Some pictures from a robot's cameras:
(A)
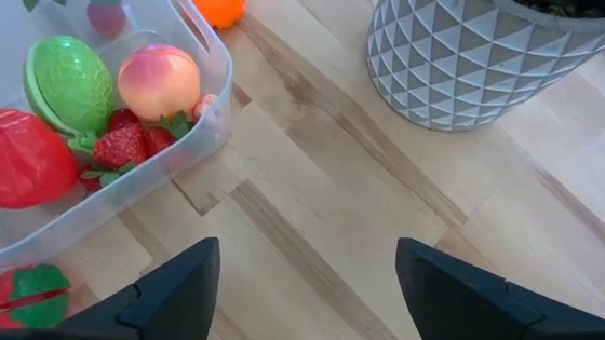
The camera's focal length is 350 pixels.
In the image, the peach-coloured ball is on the left.
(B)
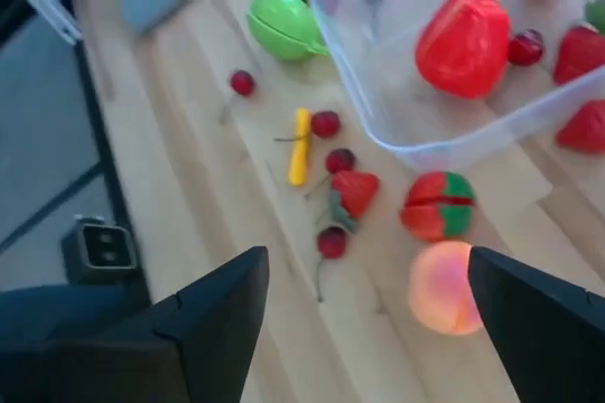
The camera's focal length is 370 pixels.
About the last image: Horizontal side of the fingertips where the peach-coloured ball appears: right
